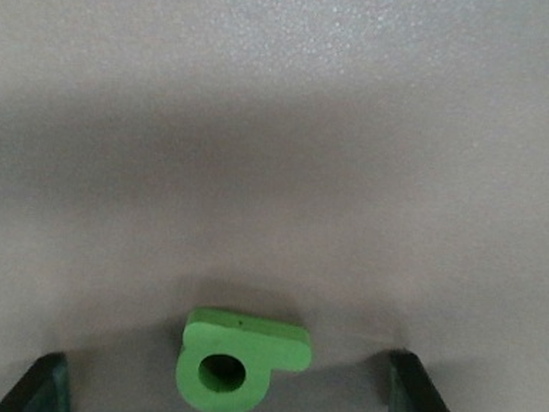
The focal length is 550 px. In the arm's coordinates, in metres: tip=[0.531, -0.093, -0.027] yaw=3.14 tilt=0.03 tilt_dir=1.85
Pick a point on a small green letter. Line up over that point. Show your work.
Small green letter: at (230, 355)
Going straight down, the gripper lands at: (230, 365)
Offset right in the picture ≈ 0.001 m
Offset up in the picture ≈ 0.014 m
Picture right, in the arm's axes = (cos(yaw), sin(yaw)) = (cos(3.14), sin(3.14)) = (-1.000, 0.002)
Picture up, in the arm's axes = (-sin(yaw), cos(yaw)) = (-0.002, -1.000)
Move = offset right · picture right + offset up · picture up = 0.001 · (-1.000, 0.002) + 0.014 · (-0.002, -1.000) = (-0.001, -0.014) m
Target = tip + move = (0.531, -0.093) + (-0.001, -0.014) = (0.530, -0.107) m
Distance to move = √((-0.001)² + (-0.014)²) = 0.014 m
Lined up already (within 0.02 m)? 0.014 < 0.02, so yes
